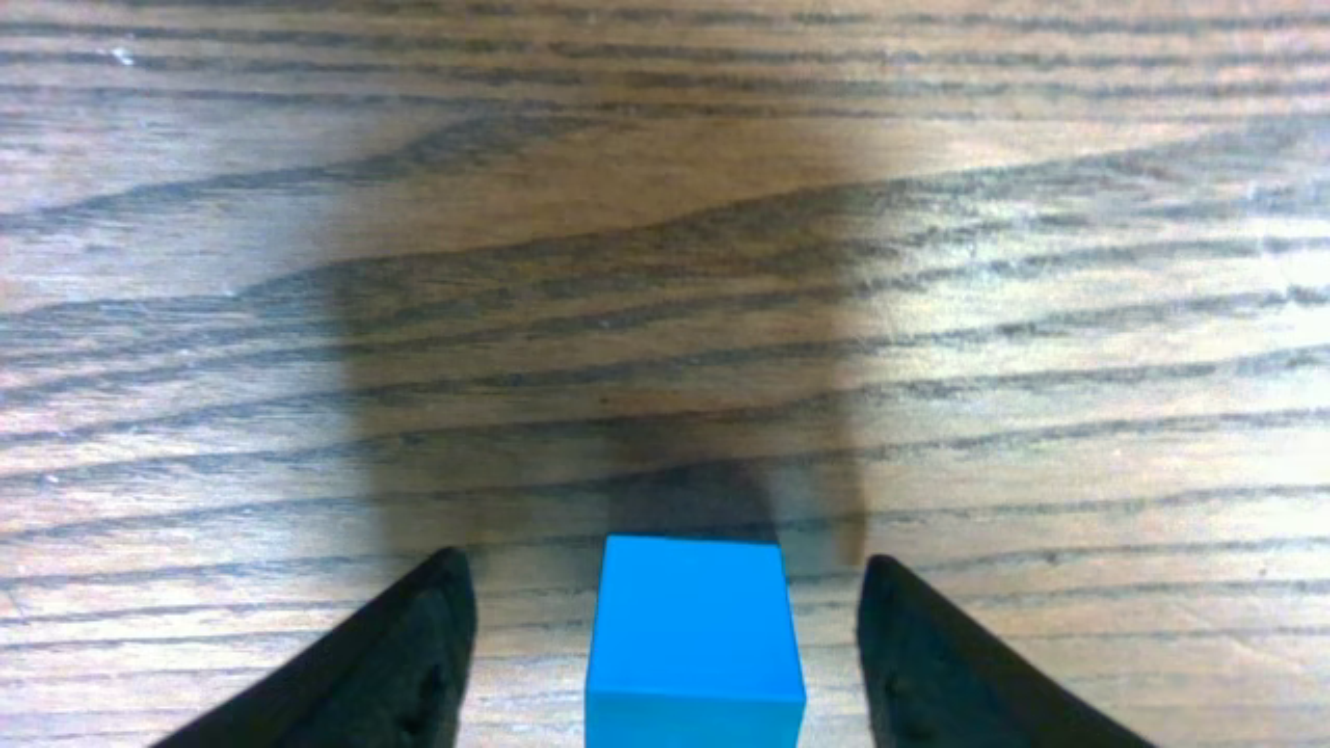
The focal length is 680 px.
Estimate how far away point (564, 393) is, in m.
0.088
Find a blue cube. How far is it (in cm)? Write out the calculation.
Pixel: (695, 676)
Edges: (593, 642), (794, 642)
Span in pixels = 794 - 593 = 201 px
True span: about 2.5 cm
Depth = focal length * true span / span in pixels = 680 * 2.5 / 201 = 8.5 cm
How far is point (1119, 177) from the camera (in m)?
0.075
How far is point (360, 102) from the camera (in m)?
0.072
